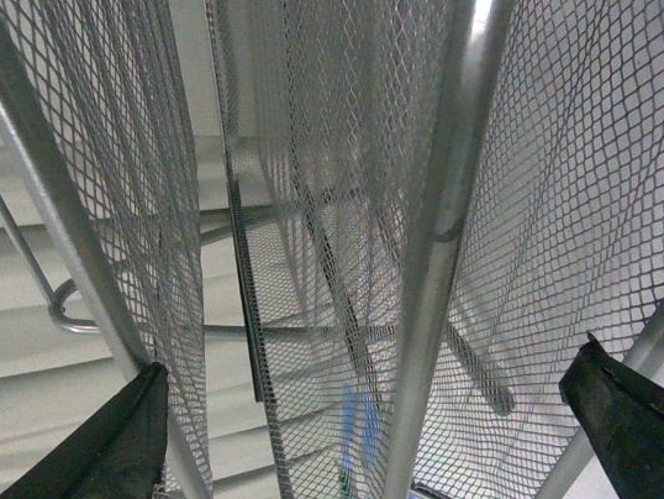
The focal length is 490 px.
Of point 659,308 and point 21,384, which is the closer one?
point 659,308

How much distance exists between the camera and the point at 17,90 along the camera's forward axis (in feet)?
0.22

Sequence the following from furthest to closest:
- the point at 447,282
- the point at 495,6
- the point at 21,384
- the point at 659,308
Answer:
the point at 21,384, the point at 659,308, the point at 447,282, the point at 495,6

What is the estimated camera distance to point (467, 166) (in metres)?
0.07

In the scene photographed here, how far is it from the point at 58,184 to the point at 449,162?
5.8 centimetres

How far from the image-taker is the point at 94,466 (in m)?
0.07

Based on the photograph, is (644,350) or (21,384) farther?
(21,384)

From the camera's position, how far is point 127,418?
79 millimetres

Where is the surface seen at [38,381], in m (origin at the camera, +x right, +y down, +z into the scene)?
(-0.315, 0.141, 0.509)

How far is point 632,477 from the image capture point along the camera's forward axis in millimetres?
85

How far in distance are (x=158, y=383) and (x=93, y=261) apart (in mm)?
27

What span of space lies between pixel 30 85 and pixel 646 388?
108 millimetres

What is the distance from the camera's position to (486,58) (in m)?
0.06

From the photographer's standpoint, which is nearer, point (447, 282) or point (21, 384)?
point (447, 282)

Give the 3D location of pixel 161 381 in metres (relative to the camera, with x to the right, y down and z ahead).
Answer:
(-0.032, 0.025, 0.092)

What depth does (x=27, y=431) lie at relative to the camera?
53.9 cm

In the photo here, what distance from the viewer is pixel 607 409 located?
3.56 inches

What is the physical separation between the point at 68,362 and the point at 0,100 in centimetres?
51.2

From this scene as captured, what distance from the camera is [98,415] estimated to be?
0.08 m

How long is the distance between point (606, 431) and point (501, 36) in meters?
0.07

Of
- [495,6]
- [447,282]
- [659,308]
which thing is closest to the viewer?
[495,6]

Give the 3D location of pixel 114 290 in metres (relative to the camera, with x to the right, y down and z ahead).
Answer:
(-0.039, 0.007, 0.085)
